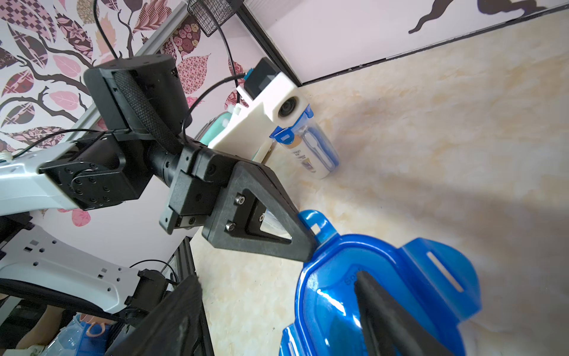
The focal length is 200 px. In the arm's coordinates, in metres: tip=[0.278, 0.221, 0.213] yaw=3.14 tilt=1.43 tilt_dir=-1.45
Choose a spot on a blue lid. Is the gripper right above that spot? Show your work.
Blue lid: pixel (319, 309)
Spot straight below the gripper: (332, 318)
Gap right in the picture ≈ -0.007 m
Gap up in the picture ≈ 0.006 m
Picture right, in the arm's axes = (cos(yaw), sin(yaw)) = (cos(3.14), sin(3.14)) = (-1.000, 0.002)
Picture up, in the arm's axes = (-sin(yaw), cos(yaw)) = (-0.002, -1.000)
Move = gap right × picture right + gap up × picture up = -0.007 × (-1.000, 0.002) + 0.006 × (-0.002, -1.000) = (0.007, -0.006) m
New position = tip + move = (0.278, 0.221) + (0.007, -0.006) = (0.285, 0.215) m
Distance to move = √(0.007² + (-0.006)²) = 0.009 m
Lined up (within 0.02 m)? 0.009 < 0.02, so yes
